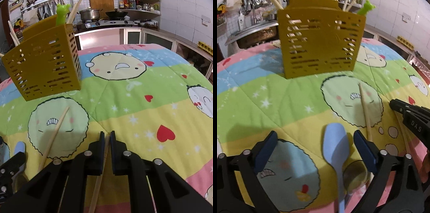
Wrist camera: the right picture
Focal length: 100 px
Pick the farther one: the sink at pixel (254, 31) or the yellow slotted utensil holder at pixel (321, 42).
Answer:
The sink
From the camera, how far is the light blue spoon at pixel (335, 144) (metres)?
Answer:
0.12 m
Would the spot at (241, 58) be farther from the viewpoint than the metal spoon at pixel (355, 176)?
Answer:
Yes
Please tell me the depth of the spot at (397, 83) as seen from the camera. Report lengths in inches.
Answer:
8 in
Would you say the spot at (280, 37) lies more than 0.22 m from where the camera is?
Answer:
No
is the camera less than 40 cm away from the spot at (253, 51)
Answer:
Yes
